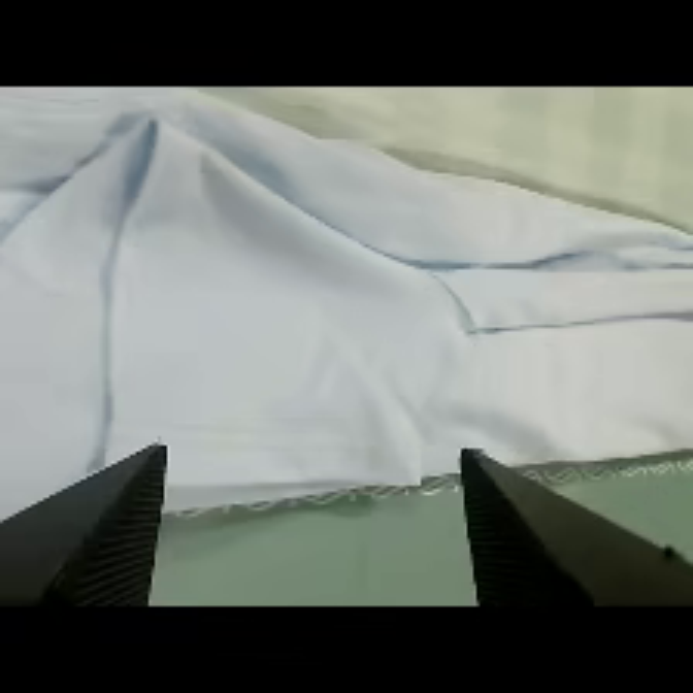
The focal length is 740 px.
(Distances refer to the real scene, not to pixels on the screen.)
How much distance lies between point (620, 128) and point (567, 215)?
7.9 centimetres

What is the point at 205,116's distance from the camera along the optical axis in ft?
1.06

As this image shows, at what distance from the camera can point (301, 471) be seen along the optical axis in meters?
0.35

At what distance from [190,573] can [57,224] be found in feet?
0.51

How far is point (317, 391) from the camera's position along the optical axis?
35.3cm

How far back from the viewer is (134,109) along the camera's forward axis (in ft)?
1.01

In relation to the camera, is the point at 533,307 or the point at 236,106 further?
the point at 533,307

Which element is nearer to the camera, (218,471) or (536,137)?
(218,471)

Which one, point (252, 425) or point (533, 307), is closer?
point (252, 425)

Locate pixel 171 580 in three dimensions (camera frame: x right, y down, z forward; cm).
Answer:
(-6.4, 9.4, 31.3)

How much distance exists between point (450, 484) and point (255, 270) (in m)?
0.16

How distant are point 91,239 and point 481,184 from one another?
8.68 inches

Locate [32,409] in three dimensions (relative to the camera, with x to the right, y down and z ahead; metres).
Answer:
(-0.110, 0.020, 0.282)

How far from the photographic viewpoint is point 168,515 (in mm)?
313

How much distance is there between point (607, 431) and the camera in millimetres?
473

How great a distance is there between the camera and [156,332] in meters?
0.31

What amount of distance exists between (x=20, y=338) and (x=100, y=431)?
48 millimetres

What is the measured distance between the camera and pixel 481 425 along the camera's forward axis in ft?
1.35

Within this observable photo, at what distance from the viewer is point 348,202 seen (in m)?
0.36

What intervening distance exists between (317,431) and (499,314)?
135 mm

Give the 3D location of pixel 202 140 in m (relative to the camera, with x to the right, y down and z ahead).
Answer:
(-0.052, -0.095, 0.324)
